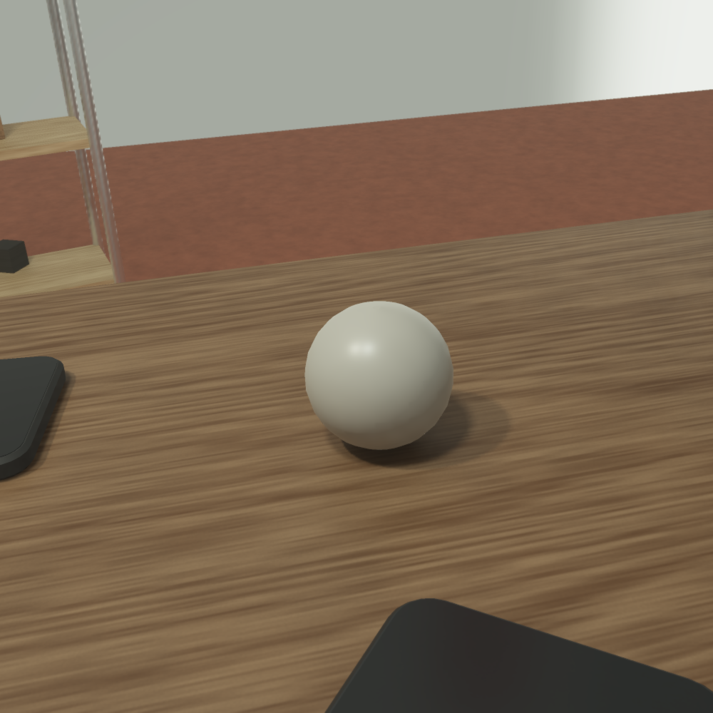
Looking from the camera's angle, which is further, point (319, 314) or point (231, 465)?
point (319, 314)

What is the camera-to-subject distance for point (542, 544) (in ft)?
0.797

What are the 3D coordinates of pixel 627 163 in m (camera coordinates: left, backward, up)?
(-1.177, -3.855, 0.837)

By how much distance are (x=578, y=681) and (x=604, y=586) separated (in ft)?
0.137

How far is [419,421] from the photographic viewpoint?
0.268 m

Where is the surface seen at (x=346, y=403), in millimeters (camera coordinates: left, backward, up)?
(3, -263, -14)

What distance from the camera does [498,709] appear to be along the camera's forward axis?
18.5cm

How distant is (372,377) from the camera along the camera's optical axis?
259 mm

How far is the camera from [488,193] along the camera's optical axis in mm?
3564

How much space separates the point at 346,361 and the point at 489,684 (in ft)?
0.342

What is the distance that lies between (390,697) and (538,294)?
23.8 centimetres

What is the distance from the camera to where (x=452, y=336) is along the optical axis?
14.11 inches

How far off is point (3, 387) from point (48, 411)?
0.023 m

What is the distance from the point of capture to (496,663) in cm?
19.6

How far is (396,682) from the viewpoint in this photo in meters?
0.192

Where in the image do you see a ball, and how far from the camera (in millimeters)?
(378, 375), 259 millimeters

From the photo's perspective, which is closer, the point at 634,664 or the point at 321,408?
the point at 634,664

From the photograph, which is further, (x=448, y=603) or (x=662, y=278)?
(x=662, y=278)
